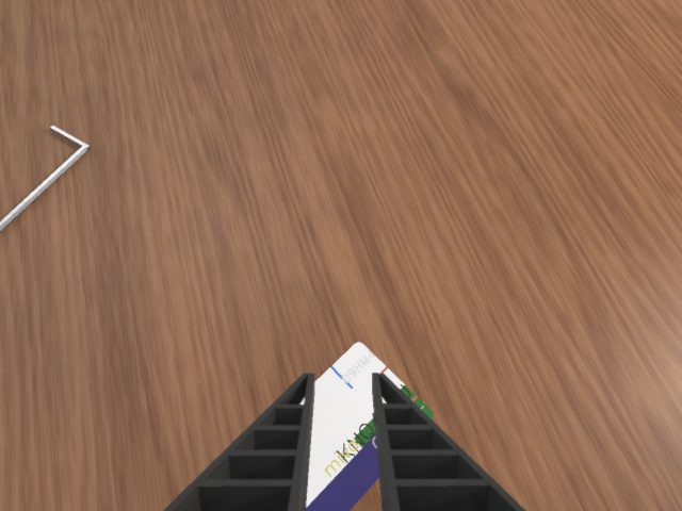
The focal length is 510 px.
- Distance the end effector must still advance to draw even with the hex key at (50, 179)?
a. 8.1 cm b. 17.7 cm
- b
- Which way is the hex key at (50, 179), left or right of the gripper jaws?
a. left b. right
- a
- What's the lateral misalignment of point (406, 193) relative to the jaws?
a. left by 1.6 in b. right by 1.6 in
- b
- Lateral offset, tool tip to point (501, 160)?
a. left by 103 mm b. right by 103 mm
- b
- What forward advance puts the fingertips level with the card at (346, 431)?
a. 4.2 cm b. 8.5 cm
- b
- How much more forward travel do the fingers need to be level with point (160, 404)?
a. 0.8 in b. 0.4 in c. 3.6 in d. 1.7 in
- c
